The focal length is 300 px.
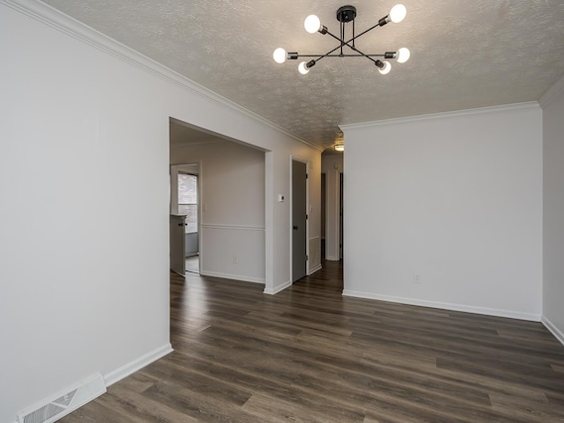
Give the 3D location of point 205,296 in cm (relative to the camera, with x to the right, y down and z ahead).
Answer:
(-109, 123, 428)

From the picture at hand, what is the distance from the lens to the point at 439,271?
149 inches

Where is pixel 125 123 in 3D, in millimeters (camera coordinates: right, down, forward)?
(-1202, -679, 2297)

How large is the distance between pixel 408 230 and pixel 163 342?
319 centimetres

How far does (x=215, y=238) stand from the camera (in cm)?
542

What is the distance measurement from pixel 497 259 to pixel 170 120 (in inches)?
156

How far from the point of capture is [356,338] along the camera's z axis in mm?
2943

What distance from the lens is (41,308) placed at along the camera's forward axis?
1825 millimetres

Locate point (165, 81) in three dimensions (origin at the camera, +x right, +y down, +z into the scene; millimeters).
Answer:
(-1017, -1133, 2598)

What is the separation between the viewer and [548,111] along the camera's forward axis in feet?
10.2

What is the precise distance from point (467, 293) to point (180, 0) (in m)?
4.15

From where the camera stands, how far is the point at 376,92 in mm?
3044

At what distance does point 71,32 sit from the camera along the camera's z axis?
1.94 m

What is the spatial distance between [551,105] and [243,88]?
10.5 feet

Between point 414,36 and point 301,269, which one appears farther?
point 301,269

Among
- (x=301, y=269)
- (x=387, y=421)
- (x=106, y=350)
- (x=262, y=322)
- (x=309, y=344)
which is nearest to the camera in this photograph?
(x=387, y=421)

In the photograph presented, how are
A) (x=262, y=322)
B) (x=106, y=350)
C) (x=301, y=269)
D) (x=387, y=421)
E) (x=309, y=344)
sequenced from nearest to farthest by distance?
(x=387, y=421)
(x=106, y=350)
(x=309, y=344)
(x=262, y=322)
(x=301, y=269)

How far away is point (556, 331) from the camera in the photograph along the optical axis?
2931mm

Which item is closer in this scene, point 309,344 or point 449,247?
point 309,344

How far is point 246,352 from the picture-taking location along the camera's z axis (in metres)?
2.68

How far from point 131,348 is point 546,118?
184 inches

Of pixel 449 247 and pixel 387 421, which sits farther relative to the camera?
pixel 449 247

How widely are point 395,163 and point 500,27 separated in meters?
2.19
